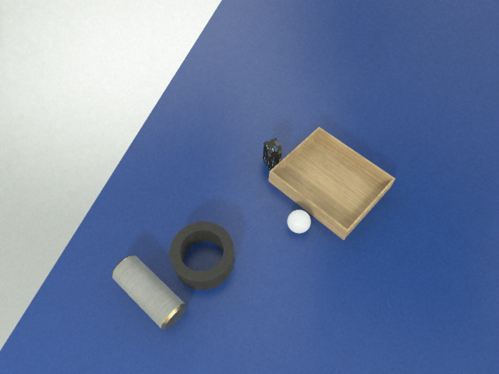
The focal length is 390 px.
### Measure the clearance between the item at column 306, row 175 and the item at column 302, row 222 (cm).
Approx. 1.6 cm

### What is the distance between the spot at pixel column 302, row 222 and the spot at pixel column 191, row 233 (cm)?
Approx. 20.1 cm

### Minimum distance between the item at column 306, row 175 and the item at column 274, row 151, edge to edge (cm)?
Approx. 0.9 cm

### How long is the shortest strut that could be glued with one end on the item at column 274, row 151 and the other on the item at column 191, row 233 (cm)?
Approx. 18.0 cm

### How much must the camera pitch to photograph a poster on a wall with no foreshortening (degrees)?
Approx. 59 deg

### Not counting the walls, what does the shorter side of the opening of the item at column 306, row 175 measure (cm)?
Approx. 15.2 cm

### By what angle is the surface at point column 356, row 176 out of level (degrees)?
Approx. 0 deg

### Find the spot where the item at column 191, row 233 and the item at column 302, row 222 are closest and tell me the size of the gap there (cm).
Approx. 11.2 cm

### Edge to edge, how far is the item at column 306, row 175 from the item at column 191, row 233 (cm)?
Approx. 15.4 cm

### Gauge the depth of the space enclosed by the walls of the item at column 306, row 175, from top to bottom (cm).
Approx. 3.2 cm

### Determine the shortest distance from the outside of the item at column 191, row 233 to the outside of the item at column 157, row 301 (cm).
Approx. 2.5 cm

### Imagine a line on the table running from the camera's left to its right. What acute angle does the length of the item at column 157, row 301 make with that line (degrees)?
Approx. 42 deg

